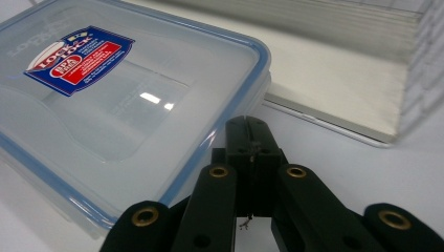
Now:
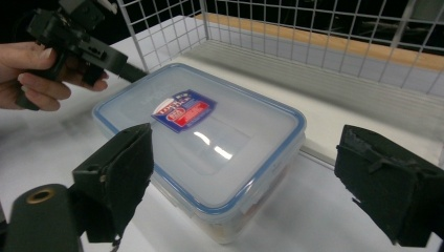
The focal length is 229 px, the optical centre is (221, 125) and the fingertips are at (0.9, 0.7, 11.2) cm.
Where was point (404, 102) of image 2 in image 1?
[364, 21]
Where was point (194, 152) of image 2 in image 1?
[96, 124]
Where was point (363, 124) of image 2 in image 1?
[320, 52]
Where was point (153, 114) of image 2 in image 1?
[27, 71]
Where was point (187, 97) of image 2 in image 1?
[87, 37]
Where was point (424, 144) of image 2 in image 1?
[388, 68]
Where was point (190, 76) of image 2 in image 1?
[92, 6]
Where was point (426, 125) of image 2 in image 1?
[389, 46]
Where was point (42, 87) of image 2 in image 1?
out of view
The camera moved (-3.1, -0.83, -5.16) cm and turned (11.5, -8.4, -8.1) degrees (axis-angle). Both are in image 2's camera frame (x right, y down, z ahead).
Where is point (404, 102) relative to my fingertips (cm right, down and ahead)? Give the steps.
Match in image 1: (364, 21)
Lens distortion: small
Corrected for the turn = (364, 21) rotated by (-11.5, 8.4, 8.1) degrees = (416, 88)
Parallax in y = 88 - 102 = -14 px
Pixels from centre = 88 - 125 = -37 px
Depth = (focal length * move down - pixels from centre * move ahead) / parallax = (229 * (-0.83) - (-37) * (-5.16)) / (-14) = (-190.07 - 190.92) / (-14) = -380.99 / (-14) = 27.2 cm
Right of the camera ≈ 22.1 cm
Down from the camera ≈ -2.8 cm
From the fingertips = (right, down, depth) - fingertips = (22.1, -2.8, 27.2) - (0.9, 0.7, 11.2) = (21.2, -3.5, 16.0) cm
Would the fingertips close on that exact spot? no
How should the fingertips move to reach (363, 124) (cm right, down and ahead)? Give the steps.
Match in image 1: (320, 52)
Lens distortion: small
Corrected for the turn = (320, 52) rotated by (-11.5, 8.4, 8.1) degrees = (365, 114)
Parallax in y = 114 - 124 = -10 px
Pixels from centre = 114 - 125 = -11 px
Depth = (focal length * move down - pixels from centre * move ahead) / parallax = (229 * (-0.83) - (-11) * (-5.16)) / (-10) = (-190.07 - 56.76) / (-10) = -246.83 / (-10) = 24.7 cm
Right of the camera ≈ 15.5 cm
Down from the camera ≈ -0.1 cm
From the fingertips = (right, down, depth) - fingertips = (15.5, -0.1, 24.7) - (0.9, 0.7, 11.2) = (14.6, -0.8, 13.5) cm
Would the fingertips close on that exact spot? no
